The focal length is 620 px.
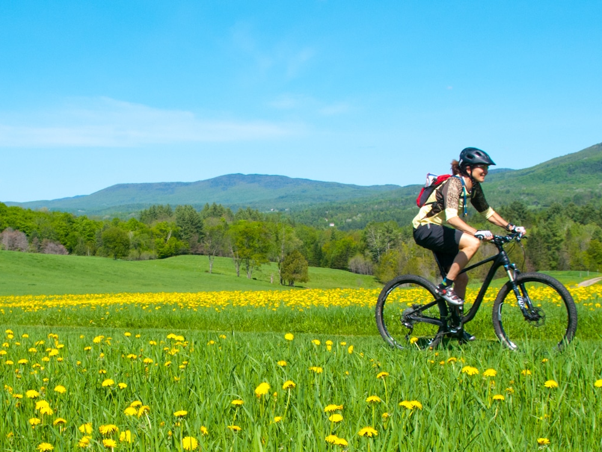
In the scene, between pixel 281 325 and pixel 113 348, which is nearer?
pixel 113 348

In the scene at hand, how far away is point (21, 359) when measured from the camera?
18.9 ft

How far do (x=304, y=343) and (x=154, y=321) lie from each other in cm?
804

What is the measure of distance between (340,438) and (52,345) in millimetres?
5167

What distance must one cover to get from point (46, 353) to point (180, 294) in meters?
21.7

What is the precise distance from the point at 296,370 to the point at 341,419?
60.1 inches

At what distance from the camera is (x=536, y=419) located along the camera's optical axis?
3.32 m

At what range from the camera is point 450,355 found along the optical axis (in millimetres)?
5565

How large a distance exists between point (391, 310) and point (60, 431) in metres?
9.25

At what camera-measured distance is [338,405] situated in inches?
139

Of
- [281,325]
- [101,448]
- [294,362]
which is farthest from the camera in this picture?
[281,325]

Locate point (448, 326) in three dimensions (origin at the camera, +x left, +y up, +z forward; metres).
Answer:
(-1.66, -1.15, 7.20)

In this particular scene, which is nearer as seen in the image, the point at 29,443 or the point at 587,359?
the point at 29,443

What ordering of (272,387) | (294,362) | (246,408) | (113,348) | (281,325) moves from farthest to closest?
(281,325) → (113,348) → (294,362) → (272,387) → (246,408)

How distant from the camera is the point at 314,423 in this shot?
3.18m

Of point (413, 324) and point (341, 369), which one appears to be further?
point (413, 324)

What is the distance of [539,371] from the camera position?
4505mm

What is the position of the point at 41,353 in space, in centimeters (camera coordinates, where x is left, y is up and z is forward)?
(268, -132, 617)

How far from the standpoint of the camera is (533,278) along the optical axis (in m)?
6.87

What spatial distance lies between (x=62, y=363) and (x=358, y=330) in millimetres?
6578

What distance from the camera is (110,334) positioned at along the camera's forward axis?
34.1 ft

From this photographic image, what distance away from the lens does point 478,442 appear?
2.87m

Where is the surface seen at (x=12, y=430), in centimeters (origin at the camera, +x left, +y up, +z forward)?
(162, -115, 335)
